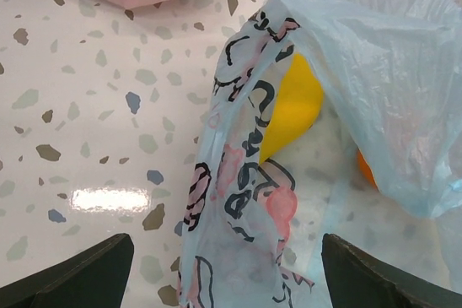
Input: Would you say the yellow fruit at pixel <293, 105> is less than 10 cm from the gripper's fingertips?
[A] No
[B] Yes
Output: [A] No
